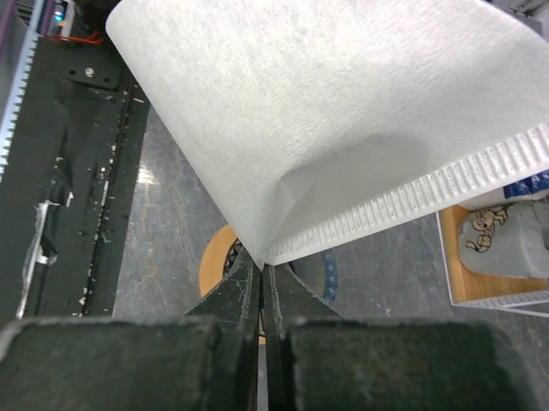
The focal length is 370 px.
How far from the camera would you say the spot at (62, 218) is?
16.9 in.
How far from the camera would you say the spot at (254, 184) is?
3.7 in.
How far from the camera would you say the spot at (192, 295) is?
18.1 in.
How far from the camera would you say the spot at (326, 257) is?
12.5 in.
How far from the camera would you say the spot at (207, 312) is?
3.1 in.
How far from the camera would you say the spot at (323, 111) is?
3.2 in.
